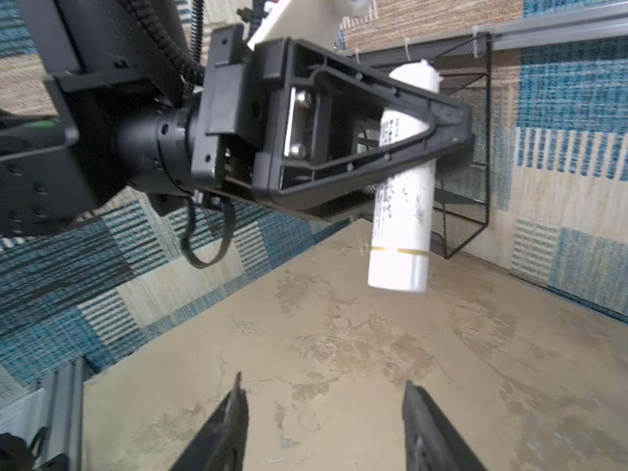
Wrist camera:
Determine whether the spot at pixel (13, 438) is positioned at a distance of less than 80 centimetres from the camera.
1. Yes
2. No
1
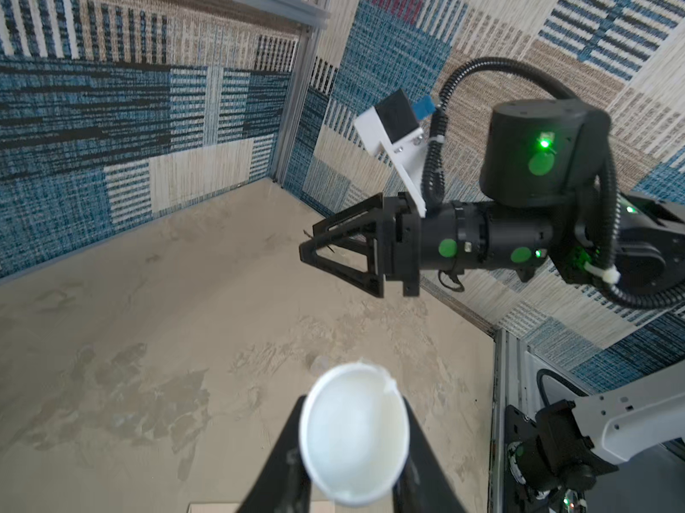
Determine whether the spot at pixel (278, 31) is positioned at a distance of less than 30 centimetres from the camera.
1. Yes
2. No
2
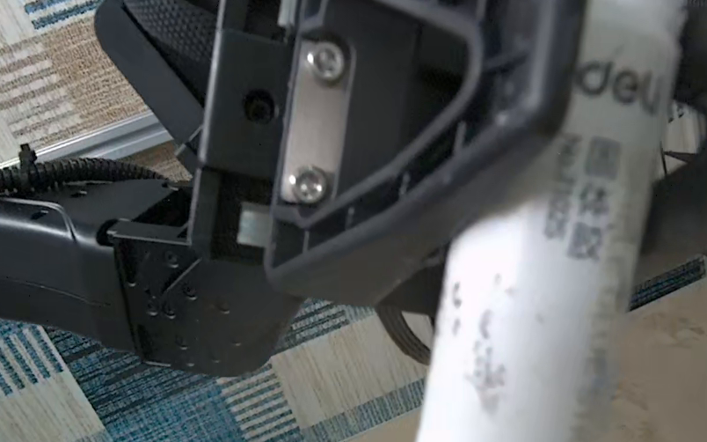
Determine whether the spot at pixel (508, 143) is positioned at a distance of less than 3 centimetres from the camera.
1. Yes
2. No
2
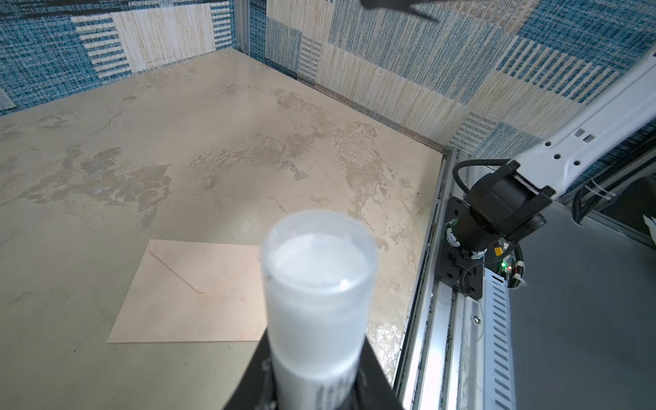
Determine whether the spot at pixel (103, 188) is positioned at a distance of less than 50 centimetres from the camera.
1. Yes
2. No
1
